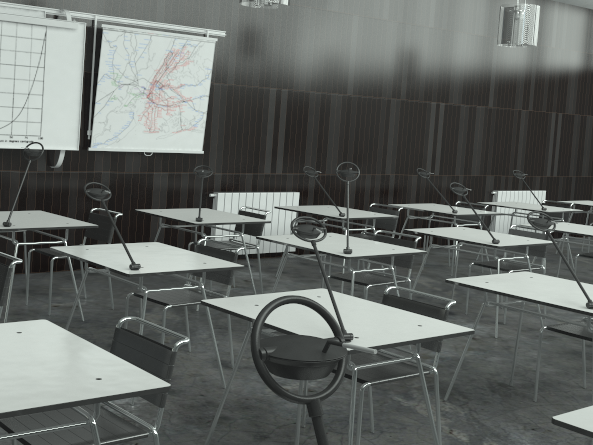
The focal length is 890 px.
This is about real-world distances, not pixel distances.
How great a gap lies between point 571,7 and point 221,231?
21.1 ft

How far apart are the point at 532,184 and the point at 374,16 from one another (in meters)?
3.69

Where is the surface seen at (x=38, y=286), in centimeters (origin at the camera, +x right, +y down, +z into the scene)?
(-206, 51, 706)

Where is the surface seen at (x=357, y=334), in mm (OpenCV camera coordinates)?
(225, 413, 3330)

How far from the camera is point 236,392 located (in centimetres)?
470

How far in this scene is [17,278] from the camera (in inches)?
289

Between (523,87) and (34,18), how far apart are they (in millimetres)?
6893

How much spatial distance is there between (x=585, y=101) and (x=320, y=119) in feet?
16.4

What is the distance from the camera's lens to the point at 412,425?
4.38m

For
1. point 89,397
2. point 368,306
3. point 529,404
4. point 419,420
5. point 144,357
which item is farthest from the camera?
point 529,404

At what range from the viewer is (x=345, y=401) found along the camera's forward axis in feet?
15.4

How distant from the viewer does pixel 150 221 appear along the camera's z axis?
8.26m

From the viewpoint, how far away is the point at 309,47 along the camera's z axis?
9.22m

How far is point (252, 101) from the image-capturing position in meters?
8.83

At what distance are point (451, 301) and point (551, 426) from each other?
111cm

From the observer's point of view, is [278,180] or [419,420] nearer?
[419,420]

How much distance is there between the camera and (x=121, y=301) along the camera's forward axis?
670 centimetres

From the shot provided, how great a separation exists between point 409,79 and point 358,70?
82 centimetres

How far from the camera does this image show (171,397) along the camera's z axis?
4.55 metres

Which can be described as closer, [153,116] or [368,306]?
[368,306]

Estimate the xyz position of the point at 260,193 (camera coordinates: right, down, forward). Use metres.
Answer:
(-0.36, -0.29, 8.95)

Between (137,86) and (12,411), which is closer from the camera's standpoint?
(12,411)

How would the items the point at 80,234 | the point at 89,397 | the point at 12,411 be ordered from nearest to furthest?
the point at 12,411, the point at 89,397, the point at 80,234
